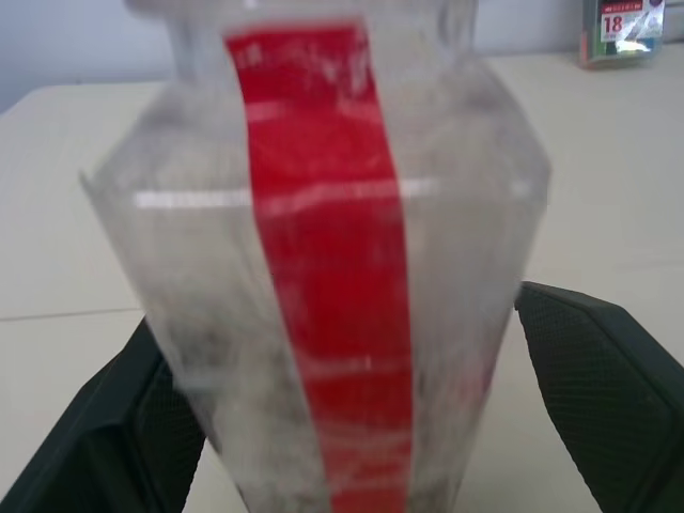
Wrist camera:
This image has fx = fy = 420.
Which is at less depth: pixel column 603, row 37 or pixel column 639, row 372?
pixel column 639, row 372
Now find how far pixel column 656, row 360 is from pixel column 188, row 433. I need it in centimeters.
roughly 7.6 cm
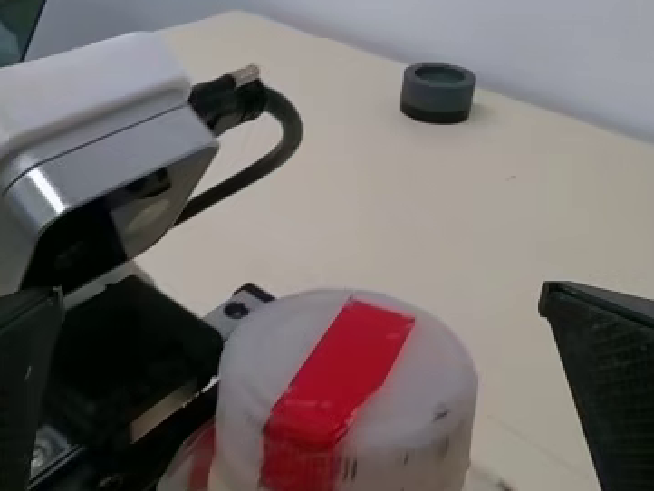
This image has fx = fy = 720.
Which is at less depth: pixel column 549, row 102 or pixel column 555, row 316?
pixel column 555, row 316
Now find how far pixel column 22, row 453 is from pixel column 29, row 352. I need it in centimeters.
roughly 1.2 cm
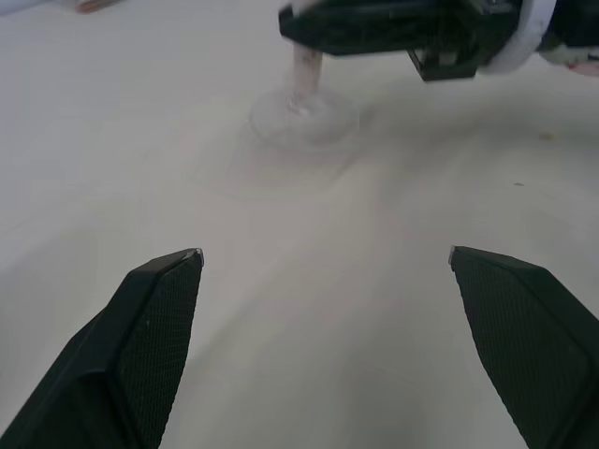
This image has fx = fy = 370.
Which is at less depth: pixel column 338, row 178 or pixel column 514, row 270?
pixel column 514, row 270
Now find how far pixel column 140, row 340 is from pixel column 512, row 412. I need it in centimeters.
roughly 7.4 cm
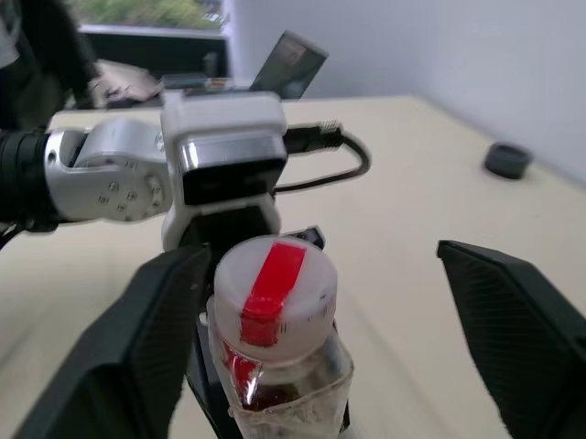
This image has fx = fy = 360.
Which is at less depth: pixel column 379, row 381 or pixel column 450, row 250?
pixel column 450, row 250
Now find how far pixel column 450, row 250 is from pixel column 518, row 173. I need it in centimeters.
roughly 58.3 cm
